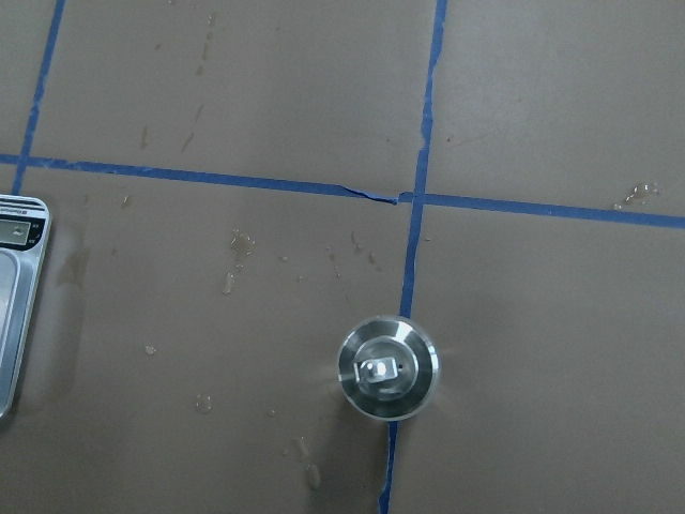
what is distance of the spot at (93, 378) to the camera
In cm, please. ~44.6 centimetres
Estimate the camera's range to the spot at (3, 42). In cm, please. ~52.4 centimetres
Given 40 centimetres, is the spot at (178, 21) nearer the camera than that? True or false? false
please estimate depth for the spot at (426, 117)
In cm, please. ~45.7 centimetres
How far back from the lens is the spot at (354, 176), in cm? ~45.4 centimetres
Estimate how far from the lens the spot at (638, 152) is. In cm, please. ~43.0 centimetres
